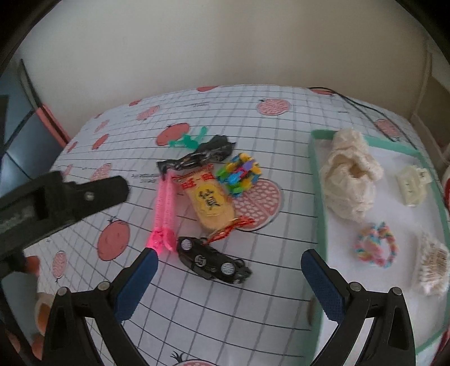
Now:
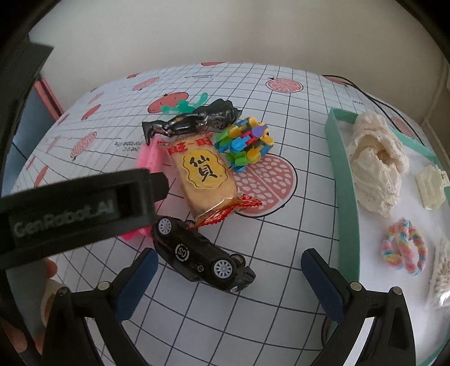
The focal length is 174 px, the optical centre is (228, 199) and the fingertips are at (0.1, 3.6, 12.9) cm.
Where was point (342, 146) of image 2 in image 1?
[317, 167]
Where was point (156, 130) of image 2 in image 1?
[168, 167]
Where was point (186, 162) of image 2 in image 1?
[196, 195]
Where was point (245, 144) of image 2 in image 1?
[239, 177]
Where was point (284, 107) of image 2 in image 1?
[272, 131]
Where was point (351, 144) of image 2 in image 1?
[325, 164]
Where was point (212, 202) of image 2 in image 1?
[218, 224]
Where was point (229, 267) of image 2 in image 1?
[232, 267]
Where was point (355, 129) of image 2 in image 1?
[332, 147]
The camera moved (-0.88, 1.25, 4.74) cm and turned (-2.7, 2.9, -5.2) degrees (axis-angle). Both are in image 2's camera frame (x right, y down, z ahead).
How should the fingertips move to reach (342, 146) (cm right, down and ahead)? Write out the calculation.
In image 1: (317, 167)
Lens distortion: too large to triangulate
Depth ≈ 12.1 cm
Right of the camera ≈ 9.9 cm
Down from the camera ≈ -4.5 cm
Offset = (right, down, depth) - fingertips = (9.9, -4.5, 12.1) - (0.1, 3.6, 12.9) = (9.8, -8.1, -0.8) cm
Would the fingertips close on that exact spot? no
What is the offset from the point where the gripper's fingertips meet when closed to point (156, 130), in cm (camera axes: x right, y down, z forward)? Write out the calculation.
In image 1: (168, 167)
Lens distortion: too large to triangulate
Depth ≈ 14.9 cm
Right of the camera ≈ -7.0 cm
Down from the camera ≈ -6.7 cm
Offset = (right, down, depth) - fingertips = (-7.0, -6.7, 14.9) - (0.1, 3.6, 12.9) = (-7.1, -10.3, 2.0) cm
Would the fingertips close on that exact spot? no
